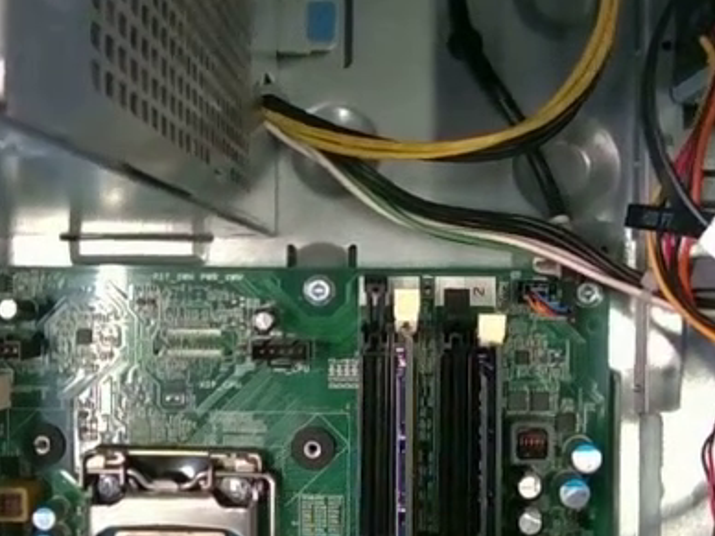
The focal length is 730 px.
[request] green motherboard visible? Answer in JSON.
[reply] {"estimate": true}
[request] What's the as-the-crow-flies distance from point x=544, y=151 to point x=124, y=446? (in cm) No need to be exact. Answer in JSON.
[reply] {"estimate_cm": 14}
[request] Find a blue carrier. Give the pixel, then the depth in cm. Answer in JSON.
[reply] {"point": null, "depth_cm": null}
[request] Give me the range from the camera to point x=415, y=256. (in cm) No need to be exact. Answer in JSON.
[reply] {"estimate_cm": 21}
